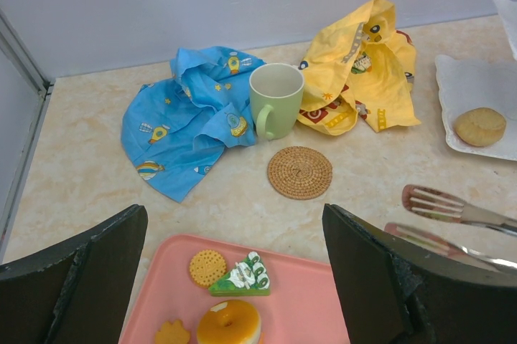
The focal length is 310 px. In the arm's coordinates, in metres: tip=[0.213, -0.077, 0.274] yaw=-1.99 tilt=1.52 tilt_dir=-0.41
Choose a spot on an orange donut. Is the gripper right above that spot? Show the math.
Orange donut: at (231, 322)
Going straight down, the gripper lands at: (247, 316)
Gap right in the image ~ -0.017 m
Gap up in the image ~ -0.006 m
Image right, in the arm's axes = (cos(yaw), sin(yaw)) = (cos(-1.99), sin(-1.99)) = (-0.407, -0.913)
Image up, in the arm's axes = (-sin(yaw), cos(yaw)) = (0.913, -0.407)
Move = gap right * image right + gap up * image up = -0.017 * (-0.407, -0.913) + (-0.006) * (0.913, -0.407) = (0.001, 0.018) m
New position = tip + move = (0.213, -0.077) + (0.001, 0.018) = (0.214, -0.059) m
Length of the move = sqrt(0.001**2 + 0.018**2) = 0.018 m
Lined up (within 0.02 m)? 0.018 < 0.02, so yes
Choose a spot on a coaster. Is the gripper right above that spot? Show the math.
Coaster: at (299, 171)
Going straight down, the gripper lands at: (247, 316)
Gap right in the image ~ 0.083 m
Gap up in the image ~ 0.214 m
Image right, in the arm's axes = (cos(yaw), sin(yaw)) = (cos(-1.99), sin(-1.99)) = (-0.407, -0.913)
Image up, in the arm's axes = (-sin(yaw), cos(yaw)) = (0.913, -0.407)
Move = gap right * image right + gap up * image up = 0.083 * (-0.407, -0.913) + 0.214 * (0.913, -0.407) = (0.162, -0.163) m
New position = tip + move = (0.213, -0.077) + (0.162, -0.163) = (0.375, -0.240) m
Length of the move = sqrt(0.162**2 + (-0.163)**2) = 0.230 m
Lined up (within 0.02 m)? 0.230 >= 0.02, so no
